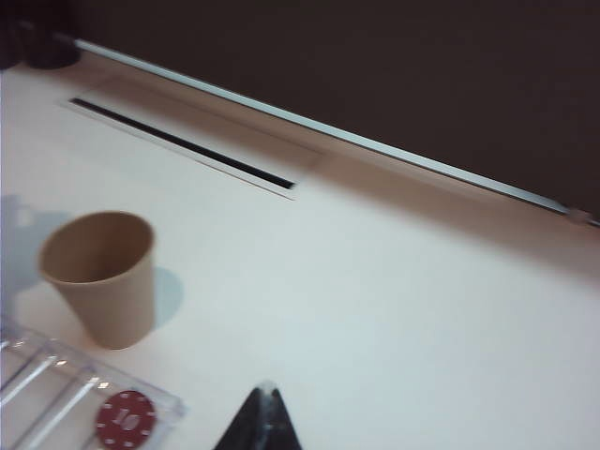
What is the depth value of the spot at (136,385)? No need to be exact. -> Its depth is about 324 mm.
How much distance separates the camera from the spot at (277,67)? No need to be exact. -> The spot at (277,67) sits about 565 mm away.
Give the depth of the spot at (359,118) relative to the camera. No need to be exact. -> 555 mm.
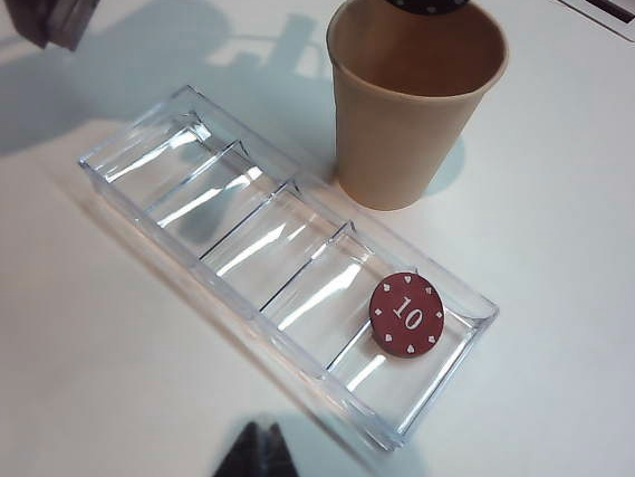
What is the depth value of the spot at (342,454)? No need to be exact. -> Its depth is about 218 mm.
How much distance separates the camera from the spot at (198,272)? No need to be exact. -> The spot at (198,272) sits about 255 mm away.
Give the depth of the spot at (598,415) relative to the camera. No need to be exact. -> 232 mm.
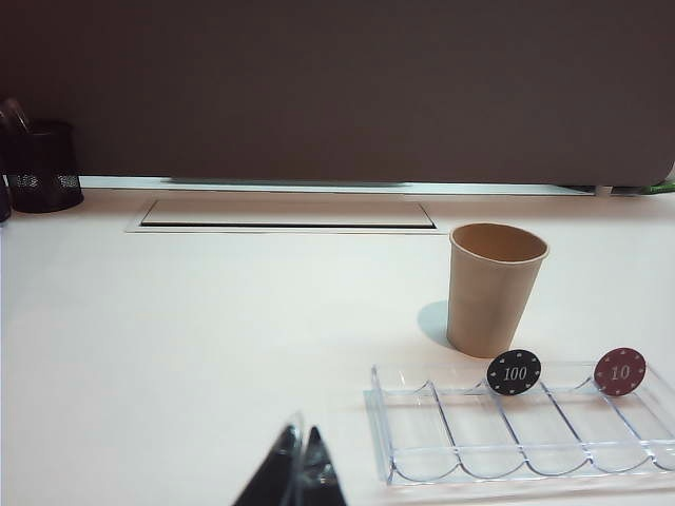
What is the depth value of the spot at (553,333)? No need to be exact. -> Its depth is about 423 mm.
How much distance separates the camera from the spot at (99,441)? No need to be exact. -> The spot at (99,441) sits about 293 mm away.
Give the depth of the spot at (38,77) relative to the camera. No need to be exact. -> 595 mm.
